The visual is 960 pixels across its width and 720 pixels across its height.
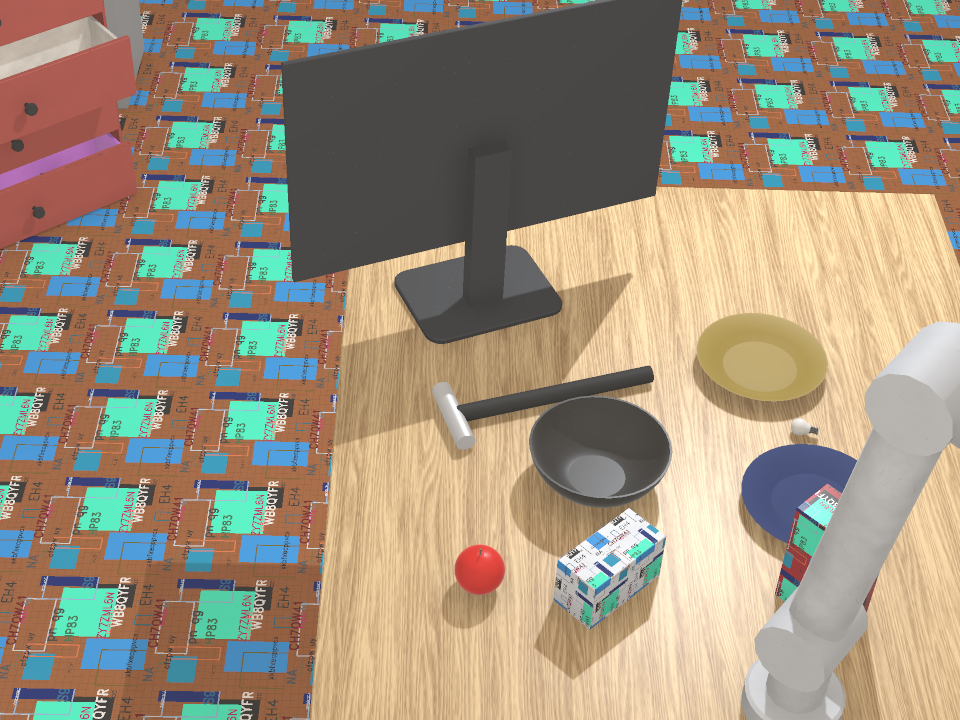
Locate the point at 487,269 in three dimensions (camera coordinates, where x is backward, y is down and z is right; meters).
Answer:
(-2.379, -0.133, 0.011)

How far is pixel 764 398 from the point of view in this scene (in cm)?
227.6

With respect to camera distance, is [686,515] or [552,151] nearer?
[686,515]

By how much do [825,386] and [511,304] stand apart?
1.554 ft

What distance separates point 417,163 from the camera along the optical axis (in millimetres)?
2230

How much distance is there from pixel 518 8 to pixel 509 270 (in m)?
2.17

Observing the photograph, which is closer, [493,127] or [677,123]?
[493,127]

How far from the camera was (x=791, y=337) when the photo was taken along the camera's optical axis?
7.822 ft

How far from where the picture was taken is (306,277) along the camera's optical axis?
7.485 feet

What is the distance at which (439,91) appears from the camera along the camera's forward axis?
2.17 m

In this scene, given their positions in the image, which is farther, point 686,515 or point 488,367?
point 488,367

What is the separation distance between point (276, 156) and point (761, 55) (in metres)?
1.35

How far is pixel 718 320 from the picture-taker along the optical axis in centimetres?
239.0

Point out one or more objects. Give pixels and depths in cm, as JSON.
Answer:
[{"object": "bulb", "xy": [802, 427], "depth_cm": 223.8}, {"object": "plate", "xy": [762, 357], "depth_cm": 236.5}]

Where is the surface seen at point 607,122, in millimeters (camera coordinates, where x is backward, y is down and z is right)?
(-2324, -340, 183)

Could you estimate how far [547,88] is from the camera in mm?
2238

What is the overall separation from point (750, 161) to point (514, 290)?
169.9cm

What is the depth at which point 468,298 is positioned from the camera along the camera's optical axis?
240.7 centimetres
